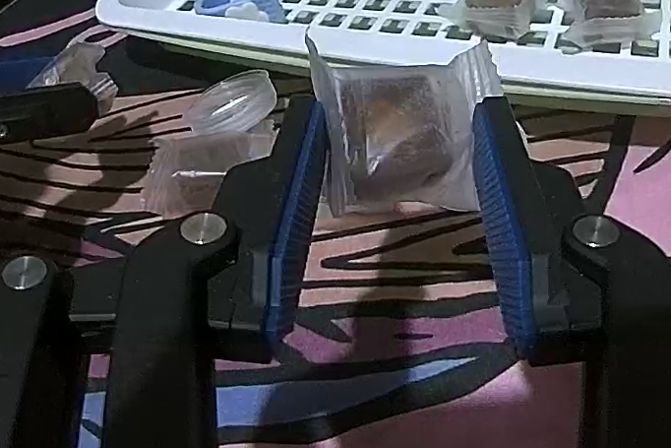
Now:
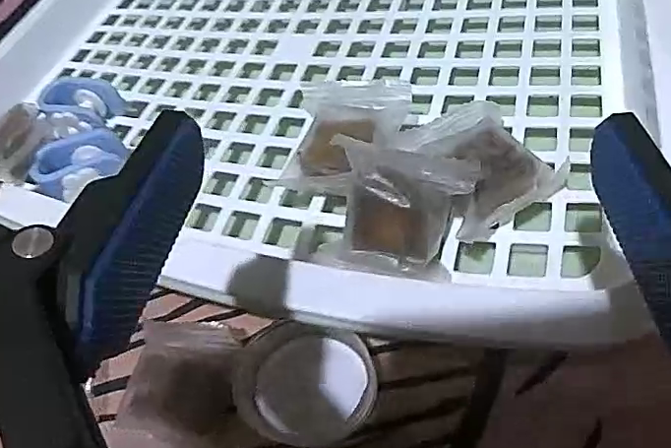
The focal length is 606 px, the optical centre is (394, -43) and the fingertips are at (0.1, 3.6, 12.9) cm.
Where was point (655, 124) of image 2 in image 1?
out of view
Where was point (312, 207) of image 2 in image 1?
[475, 38]
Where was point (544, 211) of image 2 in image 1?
[653, 42]
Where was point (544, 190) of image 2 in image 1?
[653, 31]
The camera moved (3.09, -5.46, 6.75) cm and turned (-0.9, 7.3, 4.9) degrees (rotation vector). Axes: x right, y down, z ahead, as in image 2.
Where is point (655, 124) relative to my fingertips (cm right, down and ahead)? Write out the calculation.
In image 1: out of view, so can't triangulate
Estimated depth ≈ 16.7 cm
Right of the camera ≈ 7.9 cm
Down from the camera ≈ 5.1 cm
Offset = (right, down, depth) − fingertips = (7.9, 5.1, 16.7) − (0.1, 3.6, 12.9) = (7.8, 1.5, 3.8) cm
Between the fingers? no
